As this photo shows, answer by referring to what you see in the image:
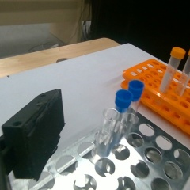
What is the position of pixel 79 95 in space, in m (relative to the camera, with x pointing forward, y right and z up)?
(0.341, -0.029, -0.001)

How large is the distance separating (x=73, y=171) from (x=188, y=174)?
0.360 feet

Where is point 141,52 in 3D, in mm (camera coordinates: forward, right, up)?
(542, 150, 137)

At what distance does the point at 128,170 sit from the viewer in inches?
6.04

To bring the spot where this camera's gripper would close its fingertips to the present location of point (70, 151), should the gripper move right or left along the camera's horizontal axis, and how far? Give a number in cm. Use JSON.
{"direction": "left", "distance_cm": 4.7}

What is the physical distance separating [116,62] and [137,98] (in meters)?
0.308

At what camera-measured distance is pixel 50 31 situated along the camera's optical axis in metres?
2.198

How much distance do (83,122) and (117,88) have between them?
126mm

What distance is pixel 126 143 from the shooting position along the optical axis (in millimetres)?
176

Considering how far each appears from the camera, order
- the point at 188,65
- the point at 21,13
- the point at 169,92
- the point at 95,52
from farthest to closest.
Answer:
the point at 21,13, the point at 95,52, the point at 169,92, the point at 188,65

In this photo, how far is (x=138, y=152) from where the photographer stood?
16.9cm

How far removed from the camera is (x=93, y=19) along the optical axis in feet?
4.584

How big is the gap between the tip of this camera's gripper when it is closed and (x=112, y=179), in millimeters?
80

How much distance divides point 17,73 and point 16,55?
1.575m

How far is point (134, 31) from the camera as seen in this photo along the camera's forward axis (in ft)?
4.246

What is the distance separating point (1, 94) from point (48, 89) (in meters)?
0.076

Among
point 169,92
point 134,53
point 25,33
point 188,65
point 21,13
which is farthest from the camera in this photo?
point 25,33

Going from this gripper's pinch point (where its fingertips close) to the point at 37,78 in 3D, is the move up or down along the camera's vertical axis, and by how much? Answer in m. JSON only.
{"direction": "up", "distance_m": 0.035}

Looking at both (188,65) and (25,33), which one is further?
(25,33)

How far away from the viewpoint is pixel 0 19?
1.433m

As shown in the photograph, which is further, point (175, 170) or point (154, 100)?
point (154, 100)

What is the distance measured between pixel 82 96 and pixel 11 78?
143 mm

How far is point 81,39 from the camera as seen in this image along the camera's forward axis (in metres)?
1.898

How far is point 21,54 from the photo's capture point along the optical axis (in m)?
1.803

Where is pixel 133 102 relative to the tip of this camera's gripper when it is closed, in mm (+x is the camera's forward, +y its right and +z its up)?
(71, 17, -6)

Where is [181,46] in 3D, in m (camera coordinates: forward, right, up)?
(1.041, 0.556, 0.309)
